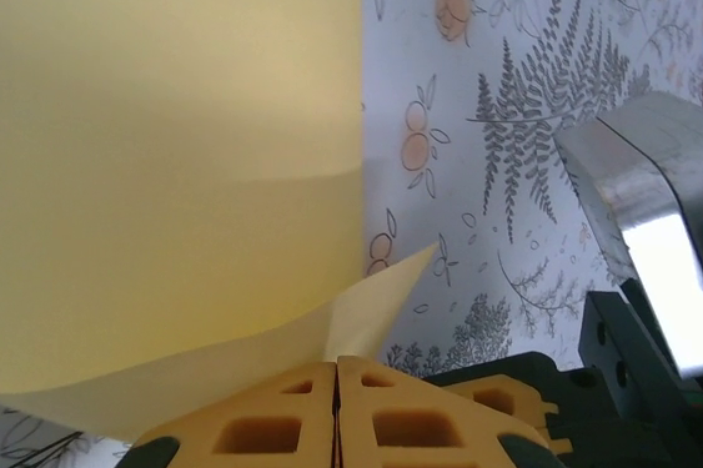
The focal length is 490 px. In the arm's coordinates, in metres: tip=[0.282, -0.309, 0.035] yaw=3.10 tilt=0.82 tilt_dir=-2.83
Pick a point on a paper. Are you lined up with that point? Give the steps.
Paper: at (147, 200)
Spot straight below the gripper: (260, 342)
Error right in the picture ≈ -0.022 m
Error up in the picture ≈ 0.035 m
Picture right, in the arm's axes = (cos(yaw), sin(yaw)) = (cos(3.10), sin(3.10)) = (-0.999, 0.042)
Picture up, in the arm's axes = (-sin(yaw), cos(yaw)) = (-0.042, -0.999)
Move = error right · picture right + error up · picture up = -0.022 · (-0.999, 0.042) + 0.035 · (-0.042, -0.999) = (0.021, -0.036) m
Goal = tip + move = (0.282, -0.309) + (0.021, -0.036) = (0.303, -0.345) m
Distance to move = √(0.021² + (-0.036)²) = 0.042 m
Lined up (within 0.02 m)? 0.042 ≥ 0.02, so no
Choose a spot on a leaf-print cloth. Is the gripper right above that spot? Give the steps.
Leaf-print cloth: at (520, 15)
Spot straight below the gripper: (260, 342)
Error right in the picture ≈ 0.118 m
Error up in the picture ≈ 0.082 m
Picture right, in the arm's axes = (cos(yaw), sin(yaw)) = (cos(3.10), sin(3.10)) = (-0.999, 0.042)
Picture up, in the arm's axes = (-sin(yaw), cos(yaw)) = (-0.042, -0.999)
Move = error right · picture right + error up · picture up = 0.118 · (-0.999, 0.042) + 0.082 · (-0.042, -0.999) = (-0.121, -0.077) m
Goal = tip + move = (0.282, -0.309) + (-0.121, -0.077) = (0.161, -0.386) m
Distance to move = √((-0.121)² + (-0.077)²) = 0.143 m
Lined up (within 0.02 m)? 0.143 ≥ 0.02, so no
